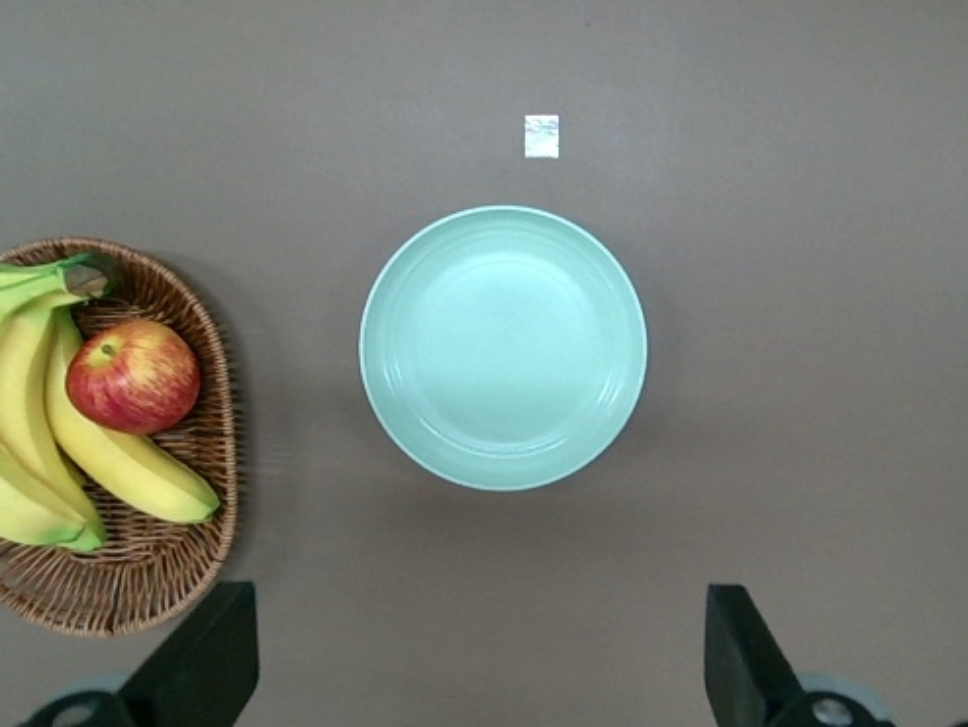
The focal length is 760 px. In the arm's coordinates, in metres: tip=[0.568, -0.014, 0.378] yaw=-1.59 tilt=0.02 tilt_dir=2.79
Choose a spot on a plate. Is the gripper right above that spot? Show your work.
Plate: pixel (504, 347)
Going straight down, the gripper lands at: (521, 340)
Gap right in the image ≈ -0.013 m
Gap up in the image ≈ -0.004 m
Image right, in the arm's axes = (cos(yaw), sin(yaw)) = (cos(-1.59), sin(-1.59)) = (-0.019, -1.000)
Image up, in the arm's axes = (-sin(yaw), cos(yaw)) = (1.000, -0.019)
Move = gap right · image right + gap up · image up = -0.013 · (-0.019, -1.000) + (-0.004) · (1.000, -0.019) = (-0.004, 0.013) m
Goal = tip + move = (0.568, -0.014) + (-0.004, 0.013) = (0.564, -0.001) m
Length of the move = √((-0.004)² + 0.013²) = 0.014 m
Lined up (within 0.02 m)? 0.014 < 0.02, so yes
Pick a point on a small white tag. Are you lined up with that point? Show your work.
Small white tag: pixel (541, 136)
Going straight down, the gripper lands at: (521, 340)
Gap right in the image ≈ 0.016 m
Gap up in the image ≈ 0.144 m
Image right, in the arm's axes = (cos(yaw), sin(yaw)) = (cos(-1.59), sin(-1.59)) = (-0.019, -1.000)
Image up, in the arm's axes = (-sin(yaw), cos(yaw)) = (1.000, -0.019)
Move = gap right · image right + gap up · image up = 0.016 · (-0.019, -1.000) + 0.144 · (1.000, -0.019) = (0.144, -0.019) m
Goal = tip + move = (0.568, -0.014) + (0.144, -0.019) = (0.712, -0.033) m
Length of the move = √(0.144² + (-0.019)²) = 0.145 m
Lined up (within 0.02 m)? 0.145 ≥ 0.02, so no
